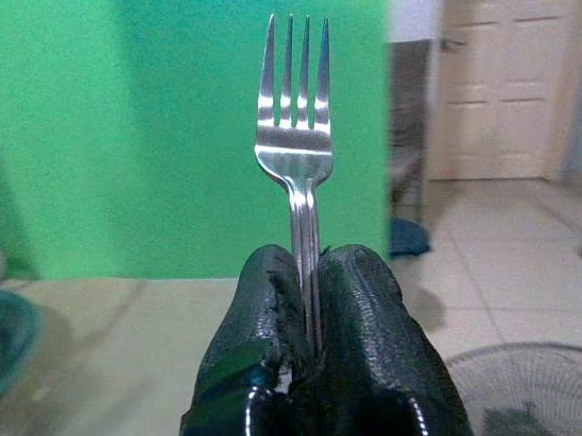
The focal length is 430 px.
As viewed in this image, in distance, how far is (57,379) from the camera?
0.303 m

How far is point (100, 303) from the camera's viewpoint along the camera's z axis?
1.327 feet

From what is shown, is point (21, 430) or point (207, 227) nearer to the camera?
point (21, 430)

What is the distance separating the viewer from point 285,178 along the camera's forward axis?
0.118 m

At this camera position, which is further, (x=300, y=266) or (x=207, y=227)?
(x=207, y=227)

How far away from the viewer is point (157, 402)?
278mm

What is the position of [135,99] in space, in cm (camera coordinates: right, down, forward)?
(-13.6, -10.3, 37.3)

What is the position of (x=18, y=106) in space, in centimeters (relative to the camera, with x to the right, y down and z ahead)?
(-24.7, -10.1, 38.4)

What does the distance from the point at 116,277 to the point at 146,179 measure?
4.71 inches

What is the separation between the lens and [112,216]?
415 millimetres

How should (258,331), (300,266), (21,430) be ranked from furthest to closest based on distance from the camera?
(21,430) > (300,266) > (258,331)

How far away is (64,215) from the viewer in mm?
421

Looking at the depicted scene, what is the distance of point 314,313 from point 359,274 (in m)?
0.018

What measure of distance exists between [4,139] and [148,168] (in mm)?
141

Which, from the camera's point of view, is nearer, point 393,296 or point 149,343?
point 393,296

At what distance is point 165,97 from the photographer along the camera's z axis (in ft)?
1.208

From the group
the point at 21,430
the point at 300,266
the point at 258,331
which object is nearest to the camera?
the point at 258,331

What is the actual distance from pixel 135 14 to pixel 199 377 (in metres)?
0.360

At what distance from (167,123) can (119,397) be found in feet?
0.736

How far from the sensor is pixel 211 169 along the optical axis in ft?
1.267

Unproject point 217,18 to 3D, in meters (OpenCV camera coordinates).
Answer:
(-0.059, -0.158, 0.341)

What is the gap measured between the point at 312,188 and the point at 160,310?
309mm

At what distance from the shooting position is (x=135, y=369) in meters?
0.310
